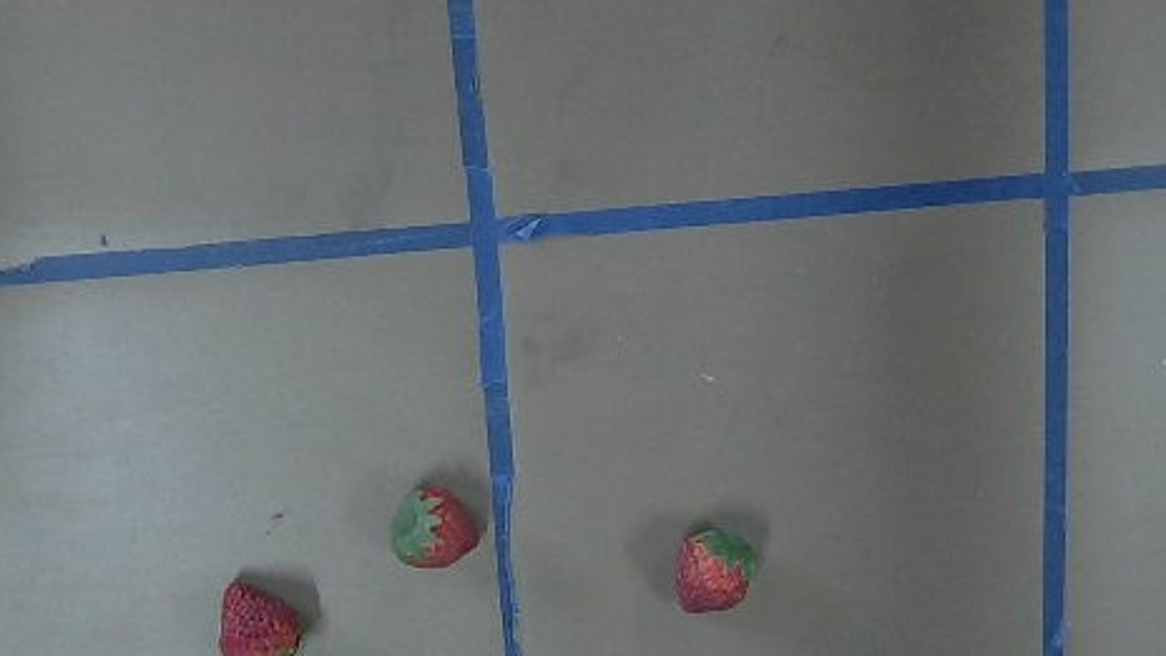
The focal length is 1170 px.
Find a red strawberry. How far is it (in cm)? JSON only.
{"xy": [262, 632], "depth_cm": 45.6}
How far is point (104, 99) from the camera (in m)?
0.44
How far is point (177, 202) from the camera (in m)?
0.45
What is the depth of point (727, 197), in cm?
46.6
